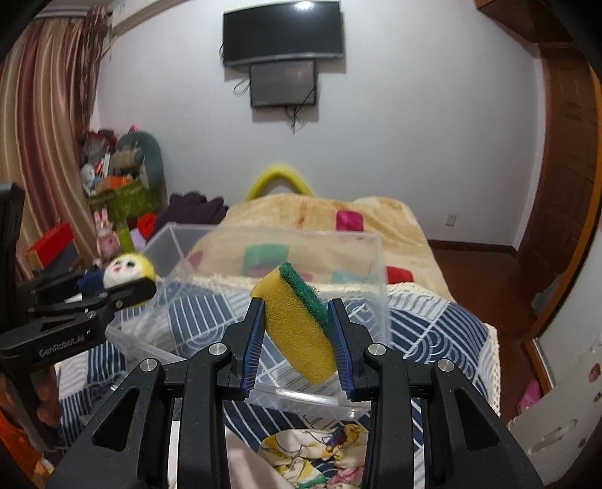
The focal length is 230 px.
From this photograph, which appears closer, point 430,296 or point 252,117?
point 430,296

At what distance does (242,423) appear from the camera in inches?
5.75

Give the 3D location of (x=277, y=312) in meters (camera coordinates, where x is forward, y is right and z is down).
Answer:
(0.117, -0.009, 0.032)

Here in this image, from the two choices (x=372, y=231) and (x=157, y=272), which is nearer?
(x=157, y=272)

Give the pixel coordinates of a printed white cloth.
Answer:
(316, 451)

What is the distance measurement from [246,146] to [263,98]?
34.2 cm

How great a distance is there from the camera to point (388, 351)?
0.072m

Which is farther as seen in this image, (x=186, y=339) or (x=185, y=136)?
(x=185, y=136)

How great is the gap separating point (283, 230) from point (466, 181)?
1.673 m

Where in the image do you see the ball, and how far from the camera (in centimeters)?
(125, 269), 14.5 centimeters

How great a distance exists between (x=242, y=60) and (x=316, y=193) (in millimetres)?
1004

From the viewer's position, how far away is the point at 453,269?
138.7 cm

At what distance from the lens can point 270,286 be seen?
0.121 meters

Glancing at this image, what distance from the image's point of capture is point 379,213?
2.296 ft

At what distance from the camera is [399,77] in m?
1.006

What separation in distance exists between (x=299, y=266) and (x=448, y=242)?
1.754m

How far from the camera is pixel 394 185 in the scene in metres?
1.395

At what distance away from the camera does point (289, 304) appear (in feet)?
0.387

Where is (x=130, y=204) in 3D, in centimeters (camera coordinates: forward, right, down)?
(126.1, -109.9, -30.9)
